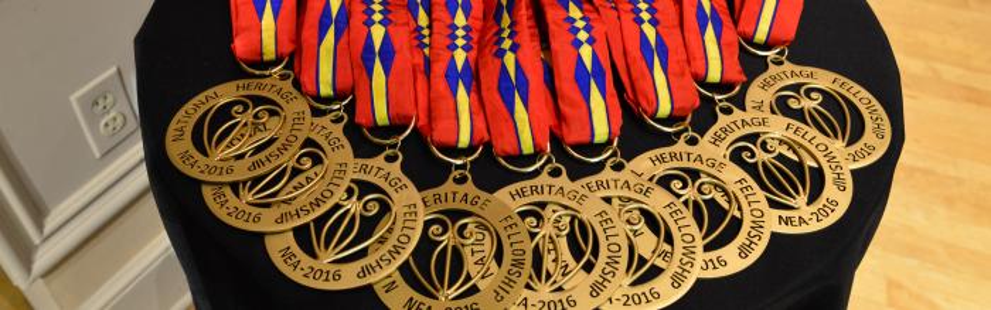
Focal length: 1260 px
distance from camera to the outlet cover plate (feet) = 5
